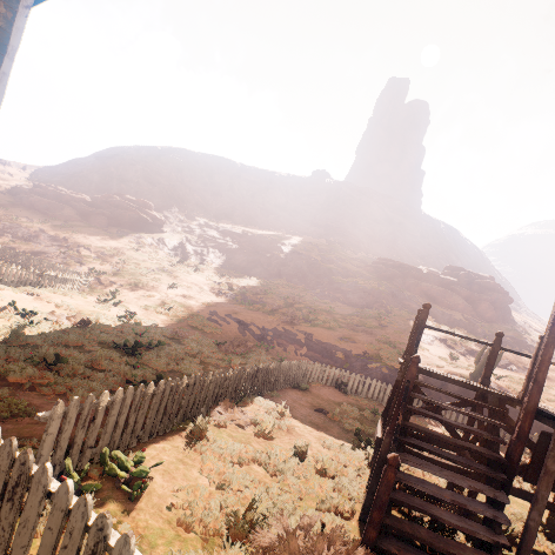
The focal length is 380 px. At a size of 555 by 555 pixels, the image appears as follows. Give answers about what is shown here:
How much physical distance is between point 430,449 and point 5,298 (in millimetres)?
16451

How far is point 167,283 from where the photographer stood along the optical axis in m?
30.1

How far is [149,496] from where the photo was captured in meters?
4.60

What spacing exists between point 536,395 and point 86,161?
68.6 meters

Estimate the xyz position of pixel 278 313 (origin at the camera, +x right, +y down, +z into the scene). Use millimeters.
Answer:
(111, 2709, 27848)

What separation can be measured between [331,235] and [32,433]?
6005cm

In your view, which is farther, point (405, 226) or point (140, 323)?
point (405, 226)

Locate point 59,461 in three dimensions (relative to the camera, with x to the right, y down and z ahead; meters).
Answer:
(-2.51, 2.13, 4.33)

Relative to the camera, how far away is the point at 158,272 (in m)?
33.4

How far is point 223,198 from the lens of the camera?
217 feet

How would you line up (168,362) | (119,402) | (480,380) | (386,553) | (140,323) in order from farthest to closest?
(140,323), (168,362), (480,380), (119,402), (386,553)

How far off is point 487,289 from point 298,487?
46.9 m

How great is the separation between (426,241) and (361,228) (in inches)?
522

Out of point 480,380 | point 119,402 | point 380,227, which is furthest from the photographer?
point 380,227

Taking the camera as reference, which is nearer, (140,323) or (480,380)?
(480,380)

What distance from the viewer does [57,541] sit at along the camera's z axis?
267 cm

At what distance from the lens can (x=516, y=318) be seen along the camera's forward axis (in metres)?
49.4

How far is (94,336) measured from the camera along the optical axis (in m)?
11.8

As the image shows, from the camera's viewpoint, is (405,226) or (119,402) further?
(405,226)

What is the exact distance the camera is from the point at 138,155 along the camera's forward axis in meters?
65.2

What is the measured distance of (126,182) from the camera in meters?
59.5

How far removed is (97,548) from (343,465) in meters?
5.73

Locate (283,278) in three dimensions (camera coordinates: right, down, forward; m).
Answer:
(0.86, 0.16, 43.61)
